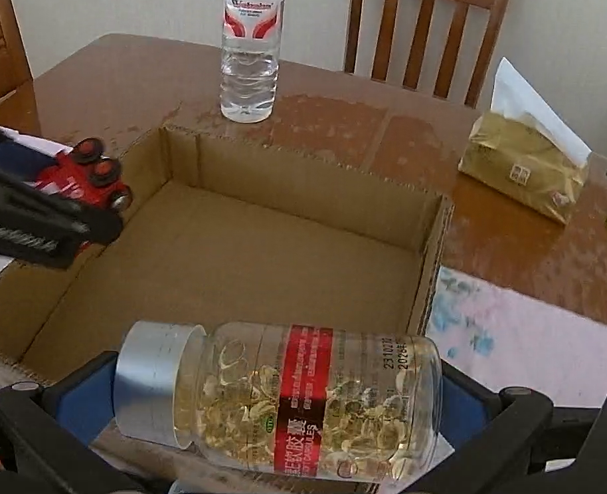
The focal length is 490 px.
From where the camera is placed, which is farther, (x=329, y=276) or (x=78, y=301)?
(x=329, y=276)

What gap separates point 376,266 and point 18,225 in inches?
11.08

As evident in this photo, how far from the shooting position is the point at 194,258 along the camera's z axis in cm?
37.9

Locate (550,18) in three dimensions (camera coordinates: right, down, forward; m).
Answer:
(0.616, -0.557, 1.014)

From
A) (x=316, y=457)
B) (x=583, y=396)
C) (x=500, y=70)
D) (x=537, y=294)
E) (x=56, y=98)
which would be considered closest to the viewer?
(x=316, y=457)

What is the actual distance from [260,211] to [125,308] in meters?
0.145

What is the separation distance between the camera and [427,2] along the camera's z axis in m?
1.057

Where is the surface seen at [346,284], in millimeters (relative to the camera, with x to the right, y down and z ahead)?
(32, 28, 374)

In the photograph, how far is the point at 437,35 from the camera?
110.6 centimetres

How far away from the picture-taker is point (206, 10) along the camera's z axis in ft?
4.315

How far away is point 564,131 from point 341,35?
97.4cm

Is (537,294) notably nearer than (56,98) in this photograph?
Yes

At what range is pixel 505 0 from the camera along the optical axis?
977mm

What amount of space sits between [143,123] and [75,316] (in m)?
0.276

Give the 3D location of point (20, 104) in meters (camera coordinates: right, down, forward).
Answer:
(-0.368, -0.188, 0.552)

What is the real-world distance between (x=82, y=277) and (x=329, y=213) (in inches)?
8.05

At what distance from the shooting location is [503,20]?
1.063 metres

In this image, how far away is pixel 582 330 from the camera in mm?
371

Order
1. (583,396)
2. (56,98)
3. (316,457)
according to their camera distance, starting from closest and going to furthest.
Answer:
1. (316,457)
2. (583,396)
3. (56,98)

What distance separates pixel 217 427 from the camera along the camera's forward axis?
4.47 inches

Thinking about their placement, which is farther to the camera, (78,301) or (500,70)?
(500,70)

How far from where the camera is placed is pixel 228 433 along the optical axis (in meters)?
0.113

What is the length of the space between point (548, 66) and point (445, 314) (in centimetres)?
102.7
